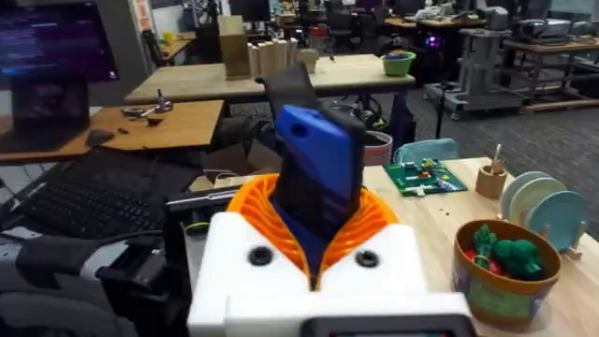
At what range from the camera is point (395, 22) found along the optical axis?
5283 millimetres

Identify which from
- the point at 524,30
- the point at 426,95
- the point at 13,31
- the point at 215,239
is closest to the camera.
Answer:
the point at 215,239

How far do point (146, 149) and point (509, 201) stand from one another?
49.71 inches

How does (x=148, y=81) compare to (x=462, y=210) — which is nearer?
(x=462, y=210)

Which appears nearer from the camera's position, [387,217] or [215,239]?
[215,239]

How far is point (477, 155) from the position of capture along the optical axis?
118.78 inches

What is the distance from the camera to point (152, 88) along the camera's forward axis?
230.4 centimetres

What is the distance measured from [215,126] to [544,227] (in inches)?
52.15

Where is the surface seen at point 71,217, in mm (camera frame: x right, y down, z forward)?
(-521, 123, 767)

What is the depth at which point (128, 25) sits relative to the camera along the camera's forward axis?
2.720m

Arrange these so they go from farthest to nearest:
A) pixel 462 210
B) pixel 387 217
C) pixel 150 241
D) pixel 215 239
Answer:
1. pixel 462 210
2. pixel 150 241
3. pixel 387 217
4. pixel 215 239

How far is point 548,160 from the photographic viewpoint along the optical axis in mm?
2884

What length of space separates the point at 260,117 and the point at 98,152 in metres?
2.661

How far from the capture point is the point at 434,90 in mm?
4317

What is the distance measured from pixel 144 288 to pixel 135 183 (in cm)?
57.6

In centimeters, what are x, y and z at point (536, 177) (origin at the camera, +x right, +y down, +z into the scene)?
(43.3, 2.7, 63.6)

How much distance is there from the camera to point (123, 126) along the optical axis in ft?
5.268

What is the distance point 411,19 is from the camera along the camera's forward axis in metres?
5.338

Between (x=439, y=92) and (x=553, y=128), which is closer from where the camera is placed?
(x=553, y=128)

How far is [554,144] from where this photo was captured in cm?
315.7

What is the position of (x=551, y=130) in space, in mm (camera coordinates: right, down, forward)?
(2501, -328, 3447)

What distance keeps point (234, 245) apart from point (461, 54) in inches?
217.45

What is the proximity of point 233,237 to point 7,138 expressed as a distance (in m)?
1.837
